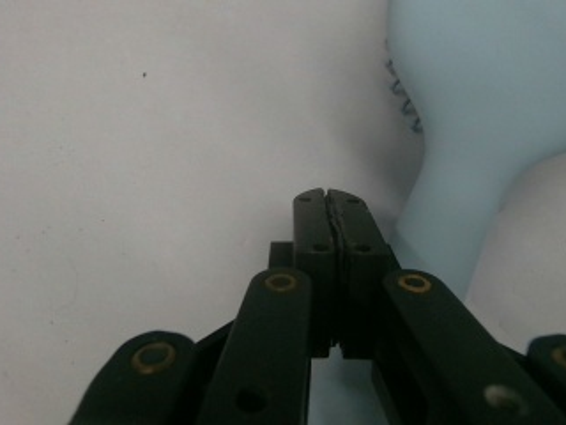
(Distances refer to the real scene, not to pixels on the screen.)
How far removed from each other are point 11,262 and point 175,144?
0.226 ft

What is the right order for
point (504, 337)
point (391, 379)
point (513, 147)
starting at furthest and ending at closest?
point (504, 337) → point (513, 147) → point (391, 379)

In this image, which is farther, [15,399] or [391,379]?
[15,399]

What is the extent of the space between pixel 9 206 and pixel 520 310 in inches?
6.74

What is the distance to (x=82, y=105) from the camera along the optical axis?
13.9 cm

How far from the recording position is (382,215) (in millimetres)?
122

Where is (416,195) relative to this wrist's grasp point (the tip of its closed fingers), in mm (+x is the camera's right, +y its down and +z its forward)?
(19, -10, -22)

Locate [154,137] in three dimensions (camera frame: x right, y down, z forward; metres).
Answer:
(-0.044, -0.026, 0.134)

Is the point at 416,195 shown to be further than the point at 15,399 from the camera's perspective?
No

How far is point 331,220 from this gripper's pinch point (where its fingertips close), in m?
0.020

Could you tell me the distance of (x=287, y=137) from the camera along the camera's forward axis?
0.422 ft

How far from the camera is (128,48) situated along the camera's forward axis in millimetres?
140

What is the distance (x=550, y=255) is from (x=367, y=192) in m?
0.059

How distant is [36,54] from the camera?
144mm

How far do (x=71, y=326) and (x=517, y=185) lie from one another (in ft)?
0.494

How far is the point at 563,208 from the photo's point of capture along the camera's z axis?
0.116m

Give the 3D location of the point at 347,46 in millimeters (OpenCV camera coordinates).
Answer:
(22, -57, 131)

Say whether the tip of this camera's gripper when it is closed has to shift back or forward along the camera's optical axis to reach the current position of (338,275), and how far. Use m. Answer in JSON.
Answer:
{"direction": "back", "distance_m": 0.032}

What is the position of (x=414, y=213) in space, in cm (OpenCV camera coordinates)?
(3.1, 0.0, 9.0)

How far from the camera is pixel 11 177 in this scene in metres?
0.137

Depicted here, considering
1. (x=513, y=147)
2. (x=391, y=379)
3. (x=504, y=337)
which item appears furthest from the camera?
(x=504, y=337)

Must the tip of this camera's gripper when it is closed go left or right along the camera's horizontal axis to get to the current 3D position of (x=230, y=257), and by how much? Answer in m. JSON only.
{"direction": "left", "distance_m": 0.029}

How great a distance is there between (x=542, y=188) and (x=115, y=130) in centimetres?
14.3

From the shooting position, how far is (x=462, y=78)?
79 millimetres

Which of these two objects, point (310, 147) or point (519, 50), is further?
point (310, 147)

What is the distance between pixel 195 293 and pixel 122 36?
9.6 cm

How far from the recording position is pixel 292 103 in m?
0.130
